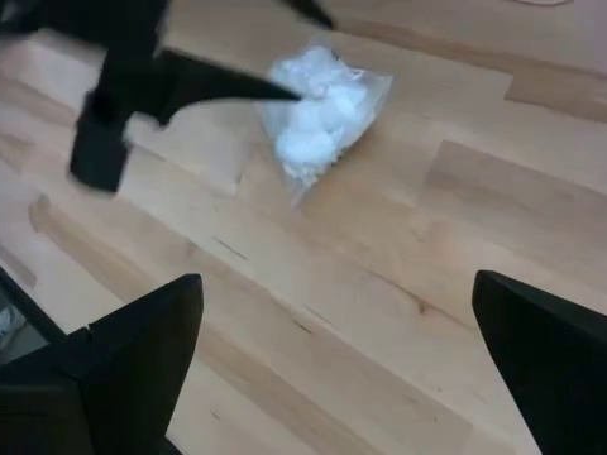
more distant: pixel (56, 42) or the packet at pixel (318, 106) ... pixel (56, 42)
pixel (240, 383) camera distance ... 284 mm
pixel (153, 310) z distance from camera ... 82 mm
